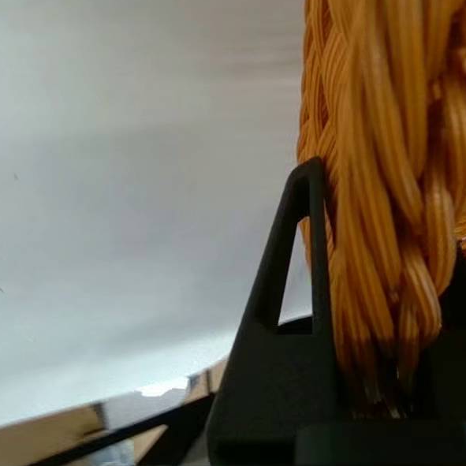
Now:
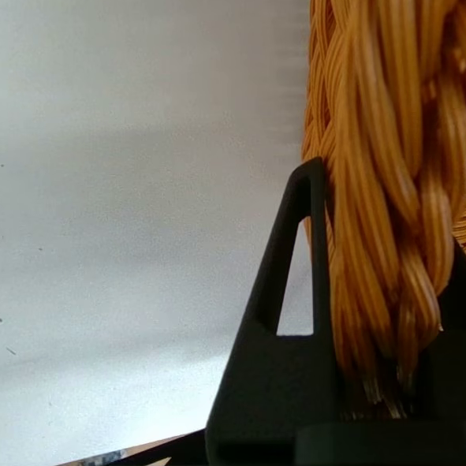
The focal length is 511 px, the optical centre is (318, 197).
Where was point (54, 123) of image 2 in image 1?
[21, 56]
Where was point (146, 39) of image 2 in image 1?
out of view
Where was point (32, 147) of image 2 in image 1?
[3, 79]
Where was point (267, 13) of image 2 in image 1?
out of view
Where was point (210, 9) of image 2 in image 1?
out of view
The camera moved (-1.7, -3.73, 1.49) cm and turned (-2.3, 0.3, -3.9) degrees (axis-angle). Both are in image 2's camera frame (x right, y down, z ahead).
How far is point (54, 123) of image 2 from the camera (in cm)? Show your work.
Same point in image 1: (21, 56)
Lens distortion: small
With the camera's turn undone = (21, 56) rotated by (2.3, -0.3, 3.9) degrees = (25, 13)
Disparity in y = 13 - 123 = -110 px
Pixels from centre = 13 - 197 = -184 px
Depth = (focal length · move down - pixels from centre · move ahead) / disparity = (511 · (-3.73) - (-184) · 1.49) / (-110) = (-1906.03 - (-274.16)) / (-110) = -1631.87 / (-110) = 14.8 cm
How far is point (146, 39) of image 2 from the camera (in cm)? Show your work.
Same point in image 1: out of view, so can't triangulate
Depth ≈ 14.1 cm
